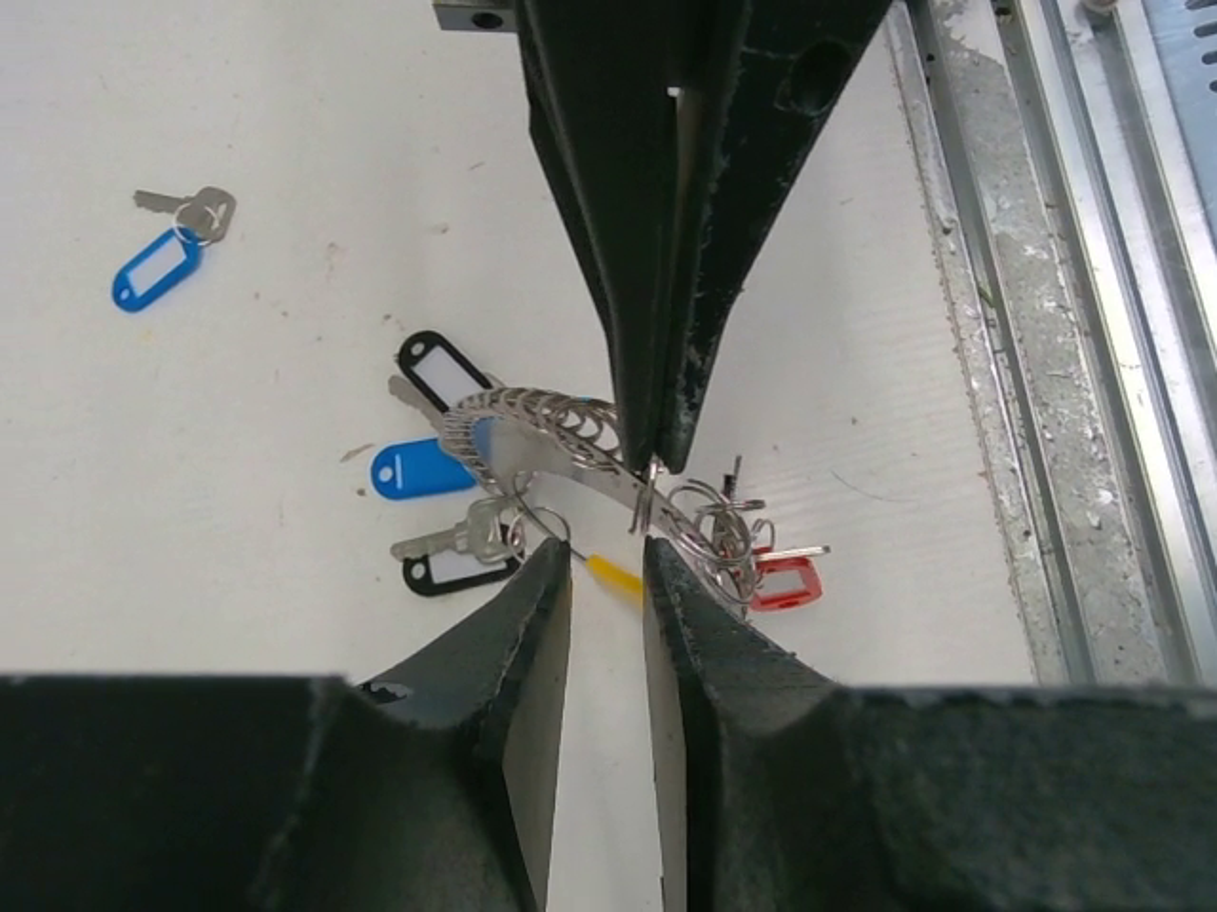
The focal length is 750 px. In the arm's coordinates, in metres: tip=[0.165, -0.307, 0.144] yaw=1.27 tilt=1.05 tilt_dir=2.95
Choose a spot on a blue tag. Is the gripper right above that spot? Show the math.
Blue tag: pixel (172, 257)
Spot straight below the gripper: (681, 569)
Offset right in the image ≈ -0.223 m
Offset up in the image ≈ 0.136 m
Image right, in the arm's axes = (cos(yaw), sin(yaw)) = (cos(1.27), sin(1.27)) = (0.296, 0.955)
Image up, in the arm's axes = (-sin(yaw), cos(yaw)) = (-0.955, 0.296)
Move = offset right × image right + offset up × image up = -0.223 × (0.296, 0.955) + 0.136 × (-0.955, 0.296) = (-0.196, -0.173) m
Target = tip + move = (0.165, -0.307) + (-0.196, -0.173) = (-0.031, -0.480) m
Distance to move = √((-0.196)² + (-0.173)²) = 0.261 m
Lined up (within 0.02 m)? 0.261 ≥ 0.02, so no
